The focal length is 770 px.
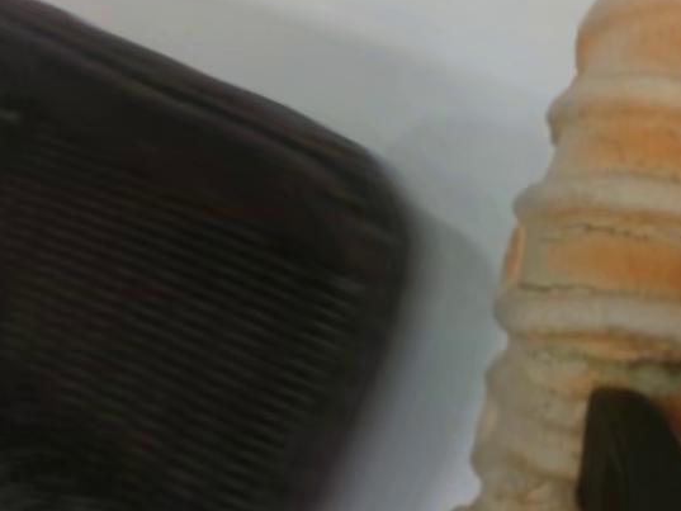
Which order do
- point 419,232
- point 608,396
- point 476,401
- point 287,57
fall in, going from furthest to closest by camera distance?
point 287,57 → point 419,232 → point 476,401 → point 608,396

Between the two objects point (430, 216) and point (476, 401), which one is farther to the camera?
point (430, 216)

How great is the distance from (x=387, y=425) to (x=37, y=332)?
0.153m

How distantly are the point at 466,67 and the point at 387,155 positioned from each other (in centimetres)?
4.9

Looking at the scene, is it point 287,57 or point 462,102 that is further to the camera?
point 287,57

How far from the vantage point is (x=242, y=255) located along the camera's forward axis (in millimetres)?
312

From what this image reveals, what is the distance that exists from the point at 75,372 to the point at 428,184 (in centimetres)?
16.4

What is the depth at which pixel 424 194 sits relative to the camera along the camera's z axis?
316mm

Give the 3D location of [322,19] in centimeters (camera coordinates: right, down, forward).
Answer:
(-0.8, -10.8, 35.4)

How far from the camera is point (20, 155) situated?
1.161 feet

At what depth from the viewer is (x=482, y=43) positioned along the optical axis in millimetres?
322

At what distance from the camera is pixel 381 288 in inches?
11.89

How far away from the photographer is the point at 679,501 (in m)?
0.091

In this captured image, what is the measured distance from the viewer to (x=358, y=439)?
30.0cm

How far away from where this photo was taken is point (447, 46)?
32.8cm

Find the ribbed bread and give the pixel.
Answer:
(649, 235)

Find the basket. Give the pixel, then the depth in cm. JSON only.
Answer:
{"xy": [150, 287], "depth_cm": 32.1}

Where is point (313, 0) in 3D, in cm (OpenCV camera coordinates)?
(-1.2, -11.8, 35.7)

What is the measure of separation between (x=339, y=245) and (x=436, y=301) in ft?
0.146
